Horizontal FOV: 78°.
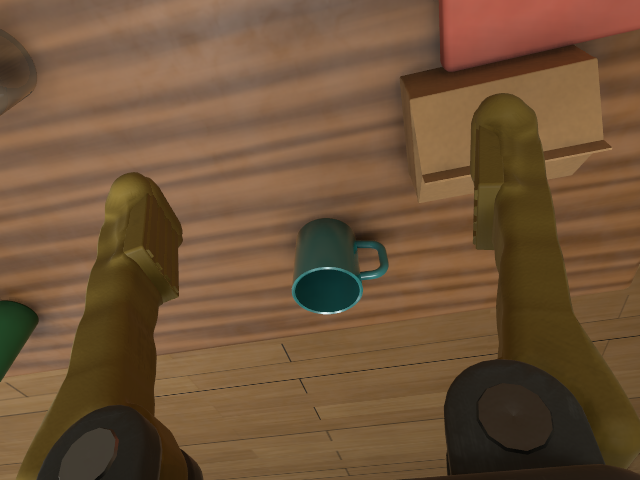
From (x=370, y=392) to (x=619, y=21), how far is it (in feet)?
5.380

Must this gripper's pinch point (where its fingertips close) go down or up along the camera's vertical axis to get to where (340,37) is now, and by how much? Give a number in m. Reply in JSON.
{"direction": "up", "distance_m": 0.171}

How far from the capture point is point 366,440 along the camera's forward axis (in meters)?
2.080

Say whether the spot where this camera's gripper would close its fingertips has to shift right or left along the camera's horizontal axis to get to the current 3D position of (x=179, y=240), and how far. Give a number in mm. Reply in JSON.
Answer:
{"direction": "left", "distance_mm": 47}

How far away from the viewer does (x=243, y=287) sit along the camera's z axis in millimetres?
617

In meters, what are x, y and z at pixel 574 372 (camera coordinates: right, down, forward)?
(0.037, 0.019, 0.058)

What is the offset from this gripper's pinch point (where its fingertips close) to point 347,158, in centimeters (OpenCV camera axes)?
(3.5, -7.3, 33.5)

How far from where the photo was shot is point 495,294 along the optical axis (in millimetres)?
632

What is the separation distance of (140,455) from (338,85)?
40.3 centimetres

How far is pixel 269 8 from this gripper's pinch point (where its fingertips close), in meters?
0.302

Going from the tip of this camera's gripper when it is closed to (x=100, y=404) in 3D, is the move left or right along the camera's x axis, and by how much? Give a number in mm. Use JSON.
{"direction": "left", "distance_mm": 38}

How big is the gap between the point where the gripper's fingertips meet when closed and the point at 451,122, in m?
0.271

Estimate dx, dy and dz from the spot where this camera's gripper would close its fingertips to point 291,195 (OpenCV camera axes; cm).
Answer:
(-3.3, -3.3, 37.0)

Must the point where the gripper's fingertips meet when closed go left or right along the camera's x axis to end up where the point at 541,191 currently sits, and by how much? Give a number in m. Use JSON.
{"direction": "right", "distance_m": 0.051}

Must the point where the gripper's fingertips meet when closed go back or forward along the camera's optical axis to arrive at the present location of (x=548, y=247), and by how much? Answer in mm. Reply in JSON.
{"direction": "back", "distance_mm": 57}

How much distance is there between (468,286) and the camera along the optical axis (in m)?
0.619

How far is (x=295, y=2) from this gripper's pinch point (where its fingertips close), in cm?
30.0

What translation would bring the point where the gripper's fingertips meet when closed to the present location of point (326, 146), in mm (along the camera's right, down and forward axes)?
(10, -85, 325)

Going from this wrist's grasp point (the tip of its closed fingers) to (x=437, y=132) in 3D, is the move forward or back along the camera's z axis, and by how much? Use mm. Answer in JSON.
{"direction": "forward", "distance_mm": 230}

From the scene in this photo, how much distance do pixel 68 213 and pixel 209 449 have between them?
6.609 ft
